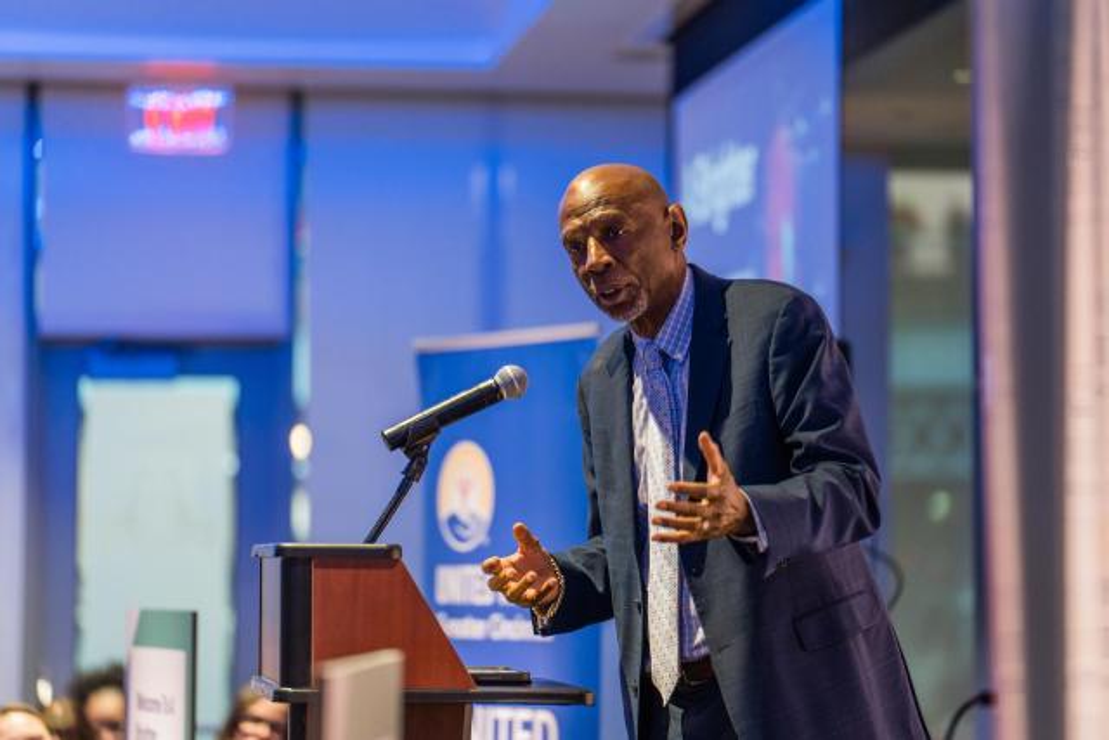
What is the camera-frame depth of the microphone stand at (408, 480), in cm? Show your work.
Edge pixels: (420, 435), (375, 543)
Real span parallel to the image plane ≈ 18.4 cm
Span in the image = √((420 - 375)² + (543 - 435)²) = 117 px
Focal length ≈ 3460 px
Distance from the camera = focal length × real span / span in the image = 3460 × 18.4 / 117 = 544.1 cm
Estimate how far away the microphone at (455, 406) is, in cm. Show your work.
Edge pixels: (387, 449), (526, 372)
Real span parallel to the image plane ≈ 25.2 cm
Span in the image = √((526 - 387)² + (449 - 372)²) = 159 px
Distance from the camera = focal length × real span / span in the image = 3460 × 25.2 / 159 = 548.4 cm
